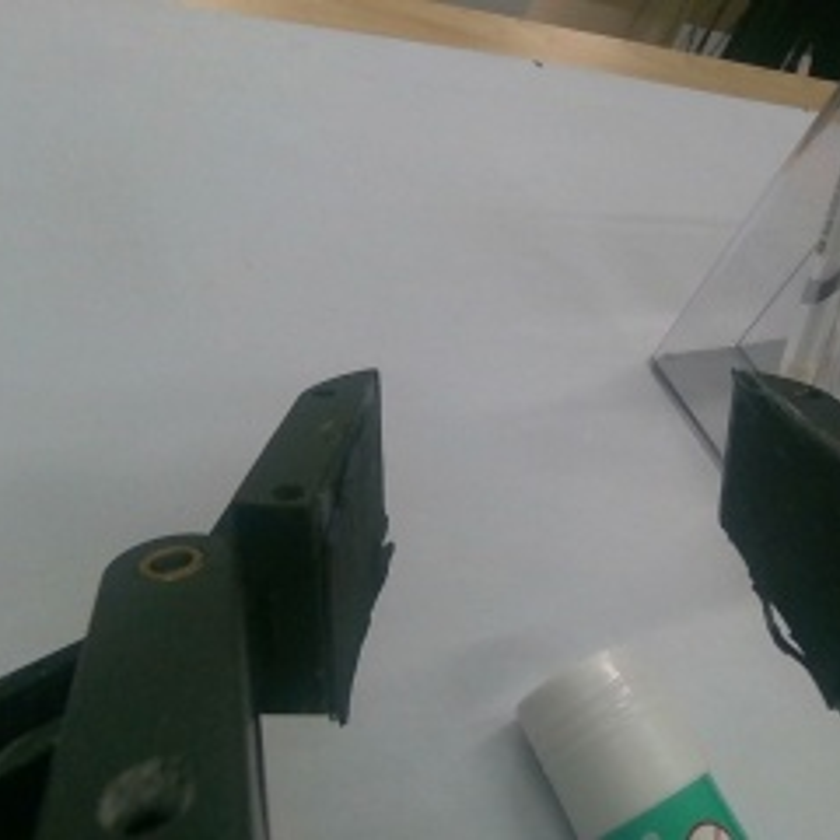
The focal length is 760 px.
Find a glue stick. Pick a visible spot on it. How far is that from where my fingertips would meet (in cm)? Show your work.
Where the fingertips would meet: pixel (547, 433), depth ≈ 11.2 cm
Glue stick: pixel (610, 740), depth ≈ 12.9 cm
Ahead = object depth − fingertip depth = 12.9 − 11.2 = 1.7 cm
Right of the fingertips ≈ 1.3 cm
Down from the fingertips ≈ 5.3 cm
Total distance = √(ahead² + right² + down²) = √(1.7² + 1.3² + 5.3²) = 5.7 cm
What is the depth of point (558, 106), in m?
0.350
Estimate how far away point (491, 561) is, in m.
0.173
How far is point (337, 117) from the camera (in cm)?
27.7
